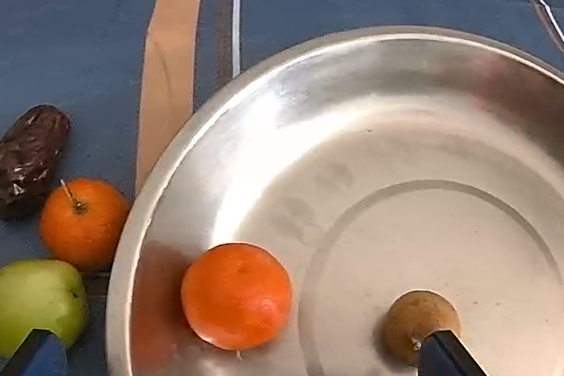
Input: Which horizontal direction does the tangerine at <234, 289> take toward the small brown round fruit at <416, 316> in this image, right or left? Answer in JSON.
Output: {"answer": "right"}
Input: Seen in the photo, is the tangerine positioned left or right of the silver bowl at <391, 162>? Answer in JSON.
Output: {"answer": "left"}
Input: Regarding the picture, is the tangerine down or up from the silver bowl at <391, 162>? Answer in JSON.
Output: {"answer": "down"}
